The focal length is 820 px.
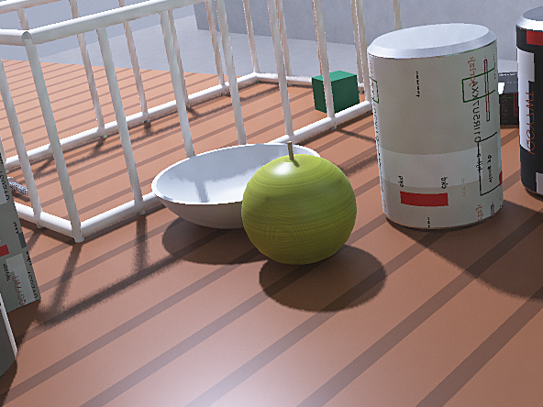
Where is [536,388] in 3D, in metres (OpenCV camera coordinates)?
(0.108, 0.076, 0.333)

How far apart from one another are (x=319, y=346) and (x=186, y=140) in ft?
0.838

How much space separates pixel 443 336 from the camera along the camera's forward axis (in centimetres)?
37.9

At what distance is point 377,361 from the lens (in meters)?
0.368

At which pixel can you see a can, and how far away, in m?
[437, 126], 0.456 m

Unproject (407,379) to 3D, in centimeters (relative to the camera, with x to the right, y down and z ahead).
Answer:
(5.9, 7.6, 35.2)

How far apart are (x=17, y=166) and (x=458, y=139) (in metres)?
0.428

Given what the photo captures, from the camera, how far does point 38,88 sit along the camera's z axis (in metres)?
0.514

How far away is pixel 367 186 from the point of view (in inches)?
22.50

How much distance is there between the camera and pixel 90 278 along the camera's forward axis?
497 millimetres

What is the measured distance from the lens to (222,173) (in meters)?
0.593

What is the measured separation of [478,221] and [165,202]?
0.192 m

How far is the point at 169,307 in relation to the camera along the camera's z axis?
44.6 centimetres

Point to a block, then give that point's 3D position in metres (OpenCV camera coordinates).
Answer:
(340, 91), at (0.063, -0.102, 0.748)

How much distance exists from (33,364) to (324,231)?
16.3 centimetres

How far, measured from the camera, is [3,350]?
1.298ft
